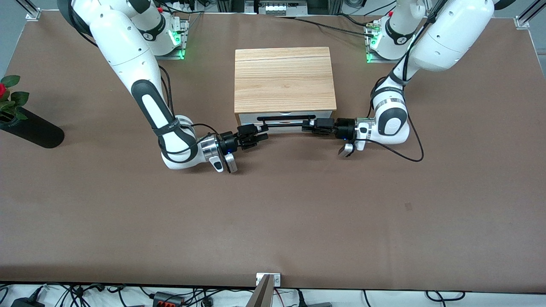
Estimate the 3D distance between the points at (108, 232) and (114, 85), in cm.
63.3
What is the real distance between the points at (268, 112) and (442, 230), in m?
0.767
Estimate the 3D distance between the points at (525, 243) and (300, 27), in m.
1.244
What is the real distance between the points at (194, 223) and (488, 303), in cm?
106.0
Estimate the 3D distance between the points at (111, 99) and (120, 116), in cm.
10.3
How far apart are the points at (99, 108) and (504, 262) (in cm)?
167.4
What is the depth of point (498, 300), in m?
0.953
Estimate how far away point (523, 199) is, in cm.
105.3
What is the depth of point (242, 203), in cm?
105.4
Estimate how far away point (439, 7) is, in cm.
66.0
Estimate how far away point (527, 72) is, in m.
1.245
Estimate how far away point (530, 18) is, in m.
1.305
